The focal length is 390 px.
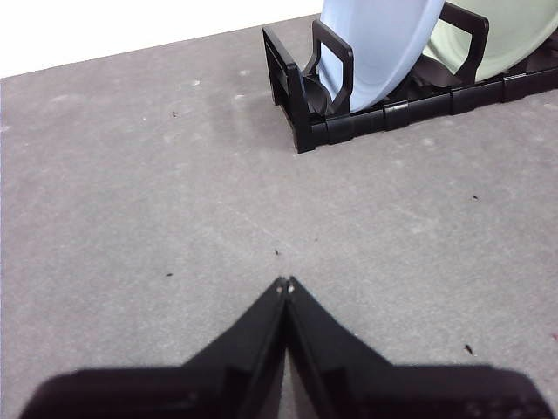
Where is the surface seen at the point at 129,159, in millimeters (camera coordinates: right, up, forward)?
(-153, 50, 388)

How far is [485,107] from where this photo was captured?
1.232 ft

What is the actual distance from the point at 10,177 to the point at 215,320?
0.29 metres

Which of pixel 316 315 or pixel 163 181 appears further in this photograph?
pixel 163 181

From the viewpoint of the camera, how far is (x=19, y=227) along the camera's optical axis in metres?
0.33

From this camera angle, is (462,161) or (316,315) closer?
(316,315)

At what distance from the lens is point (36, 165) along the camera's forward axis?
0.40 metres

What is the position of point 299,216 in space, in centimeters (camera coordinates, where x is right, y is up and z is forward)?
(1.0, -0.4, 29.3)

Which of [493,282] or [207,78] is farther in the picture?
[207,78]

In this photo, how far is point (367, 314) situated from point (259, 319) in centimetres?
13.8

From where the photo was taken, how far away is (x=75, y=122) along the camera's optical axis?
0.47 metres

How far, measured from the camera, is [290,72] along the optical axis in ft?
1.03

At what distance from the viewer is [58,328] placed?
24.3 cm

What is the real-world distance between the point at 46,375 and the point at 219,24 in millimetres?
606

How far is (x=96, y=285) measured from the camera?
266 millimetres

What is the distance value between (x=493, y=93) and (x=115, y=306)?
0.37 metres

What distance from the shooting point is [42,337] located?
240 millimetres

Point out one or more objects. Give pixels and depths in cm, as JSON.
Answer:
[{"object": "plate rack", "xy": [301, 105], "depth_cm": 33.6}]
